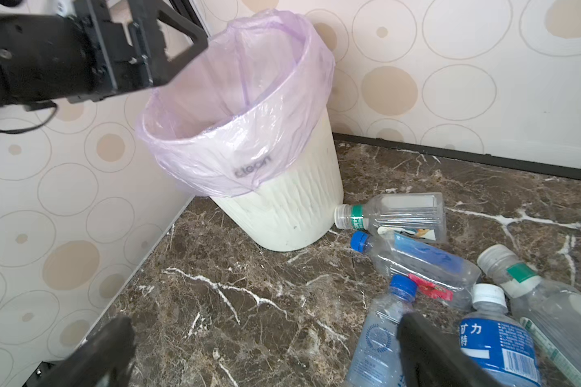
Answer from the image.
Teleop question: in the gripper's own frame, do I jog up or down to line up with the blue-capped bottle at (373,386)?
Go down.
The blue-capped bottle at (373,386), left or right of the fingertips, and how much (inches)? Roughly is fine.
Just about 5 inches to the right.
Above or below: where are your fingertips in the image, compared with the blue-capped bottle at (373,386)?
The fingertips appear above the blue-capped bottle at (373,386) in the image.
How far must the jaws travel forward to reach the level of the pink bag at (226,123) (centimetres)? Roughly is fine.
22 centimetres or so.
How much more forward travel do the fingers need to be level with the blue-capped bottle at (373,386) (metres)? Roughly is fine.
Roughly 0.11 metres.
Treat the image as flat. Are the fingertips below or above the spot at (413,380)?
The fingertips appear above the spot at (413,380) in the image.
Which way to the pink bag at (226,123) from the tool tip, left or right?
Pretty sure it's left.
